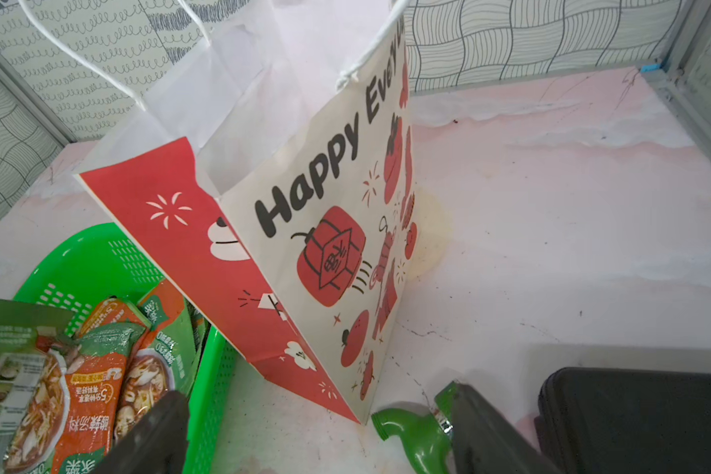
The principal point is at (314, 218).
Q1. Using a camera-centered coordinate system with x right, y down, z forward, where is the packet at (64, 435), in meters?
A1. (-0.217, 0.180, 0.290)

